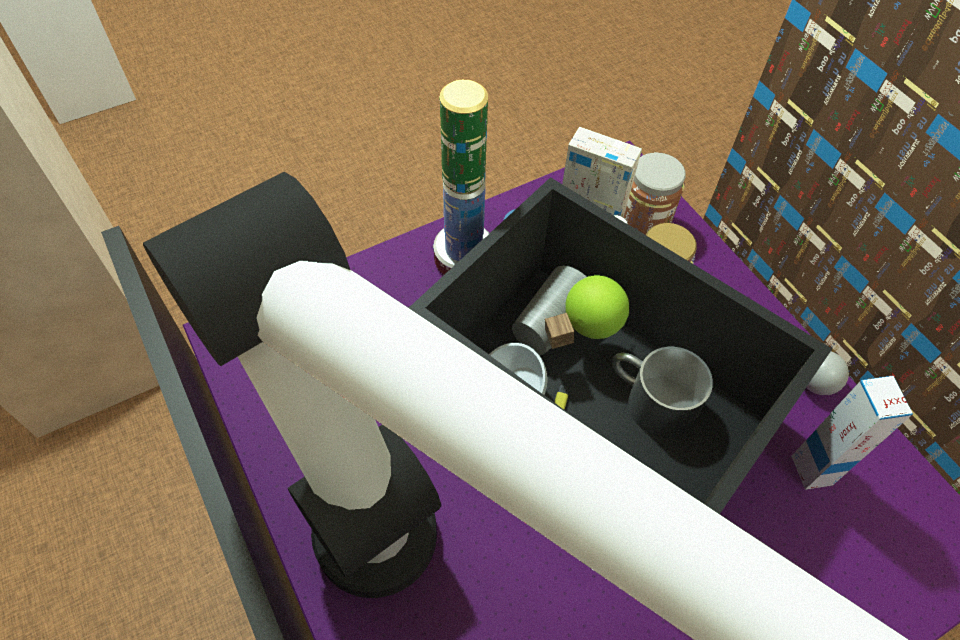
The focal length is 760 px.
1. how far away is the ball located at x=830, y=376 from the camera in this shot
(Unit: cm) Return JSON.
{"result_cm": 93.7}
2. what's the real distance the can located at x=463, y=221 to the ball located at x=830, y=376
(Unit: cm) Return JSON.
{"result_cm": 49.2}
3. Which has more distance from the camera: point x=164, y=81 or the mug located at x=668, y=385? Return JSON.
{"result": "point x=164, y=81"}
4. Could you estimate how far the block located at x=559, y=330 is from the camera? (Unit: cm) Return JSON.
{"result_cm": 91.3}
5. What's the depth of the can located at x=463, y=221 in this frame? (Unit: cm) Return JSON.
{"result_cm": 96.5}
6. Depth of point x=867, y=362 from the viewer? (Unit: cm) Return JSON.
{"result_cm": 135.4}
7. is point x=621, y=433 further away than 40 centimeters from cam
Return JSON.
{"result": true}
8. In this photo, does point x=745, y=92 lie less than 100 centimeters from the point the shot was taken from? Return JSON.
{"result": false}
